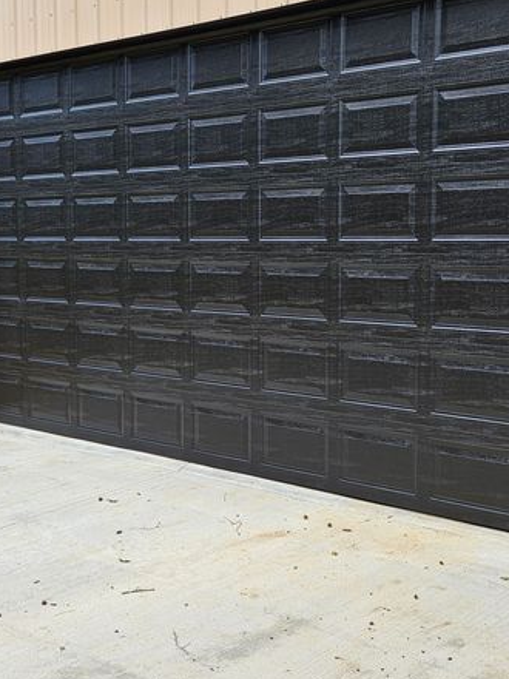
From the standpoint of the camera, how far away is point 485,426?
435 cm

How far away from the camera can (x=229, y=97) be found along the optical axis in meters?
5.25

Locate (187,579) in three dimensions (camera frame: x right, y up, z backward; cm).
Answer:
(-28, -101, -381)

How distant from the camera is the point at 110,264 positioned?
6.02 m

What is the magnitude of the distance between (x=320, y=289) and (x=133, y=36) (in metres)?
2.06

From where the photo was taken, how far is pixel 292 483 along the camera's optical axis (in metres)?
5.14

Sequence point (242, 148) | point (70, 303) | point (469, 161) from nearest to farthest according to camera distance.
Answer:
1. point (469, 161)
2. point (242, 148)
3. point (70, 303)

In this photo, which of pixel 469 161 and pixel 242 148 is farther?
pixel 242 148

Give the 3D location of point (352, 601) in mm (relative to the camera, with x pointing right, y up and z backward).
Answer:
(382, -1018, -3546)

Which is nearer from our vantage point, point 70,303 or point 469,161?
point 469,161

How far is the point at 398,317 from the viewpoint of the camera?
4626mm

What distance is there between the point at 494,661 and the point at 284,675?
71 centimetres

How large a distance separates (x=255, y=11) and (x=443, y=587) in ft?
10.4

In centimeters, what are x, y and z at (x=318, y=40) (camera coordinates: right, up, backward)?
(35, 162, -483)

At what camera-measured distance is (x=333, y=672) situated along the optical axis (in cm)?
298

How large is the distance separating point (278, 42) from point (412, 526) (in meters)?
2.72

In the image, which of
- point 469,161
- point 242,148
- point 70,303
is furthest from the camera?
point 70,303

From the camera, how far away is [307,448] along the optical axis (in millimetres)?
5058

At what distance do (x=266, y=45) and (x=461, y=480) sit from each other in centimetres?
262

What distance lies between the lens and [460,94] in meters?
4.31

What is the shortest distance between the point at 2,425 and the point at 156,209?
2306 mm

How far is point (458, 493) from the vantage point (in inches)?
175
